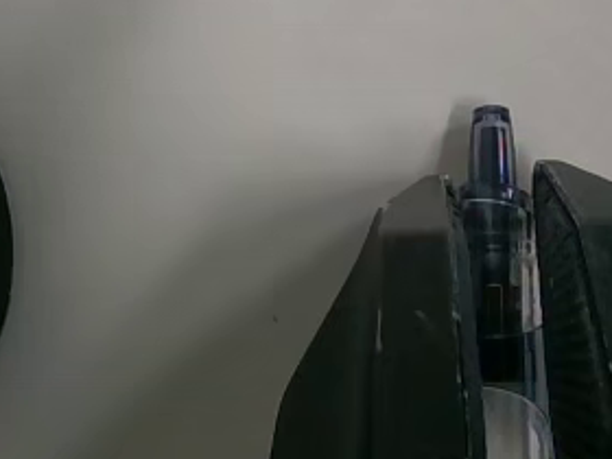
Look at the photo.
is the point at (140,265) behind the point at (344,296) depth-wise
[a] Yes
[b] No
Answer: a
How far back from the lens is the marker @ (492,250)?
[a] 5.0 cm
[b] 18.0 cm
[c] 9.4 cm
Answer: c
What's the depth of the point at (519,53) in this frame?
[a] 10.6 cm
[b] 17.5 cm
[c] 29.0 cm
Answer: a
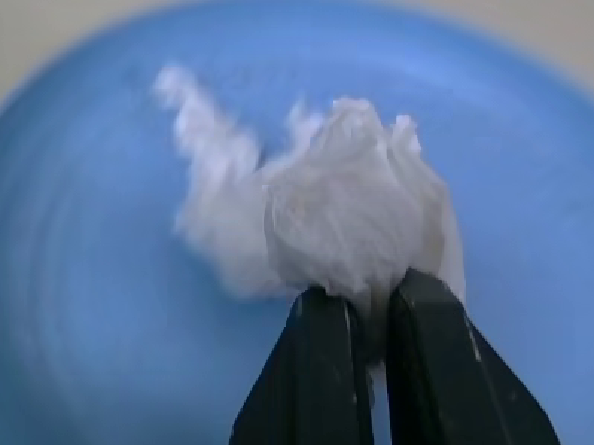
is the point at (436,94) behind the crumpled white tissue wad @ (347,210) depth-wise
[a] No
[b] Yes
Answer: b
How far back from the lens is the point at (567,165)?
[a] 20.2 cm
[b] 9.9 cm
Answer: a
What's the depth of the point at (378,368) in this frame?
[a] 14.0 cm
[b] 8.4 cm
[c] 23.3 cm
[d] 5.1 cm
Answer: b
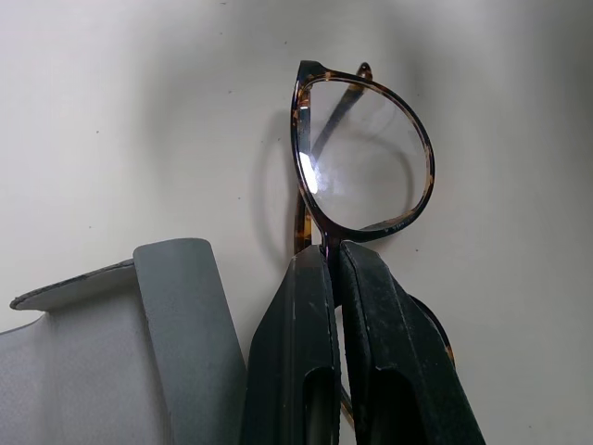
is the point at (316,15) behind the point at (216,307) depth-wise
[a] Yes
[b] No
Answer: a
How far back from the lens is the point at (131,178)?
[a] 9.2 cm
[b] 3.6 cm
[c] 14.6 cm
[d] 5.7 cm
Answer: c
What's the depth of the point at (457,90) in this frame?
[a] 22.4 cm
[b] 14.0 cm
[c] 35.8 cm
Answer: b
